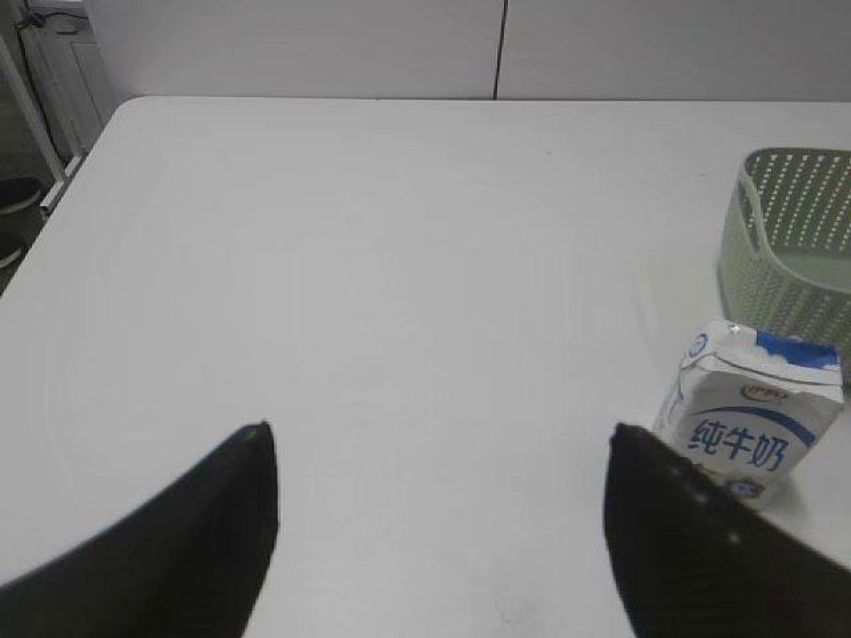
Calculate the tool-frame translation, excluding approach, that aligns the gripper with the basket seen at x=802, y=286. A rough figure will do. You'd move 22 centimetres to the right and 6 centimetres down.
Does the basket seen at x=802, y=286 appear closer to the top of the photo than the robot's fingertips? Yes.
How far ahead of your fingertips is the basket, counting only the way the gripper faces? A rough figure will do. Still 27 centimetres.
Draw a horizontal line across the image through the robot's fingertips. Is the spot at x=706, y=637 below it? Yes.
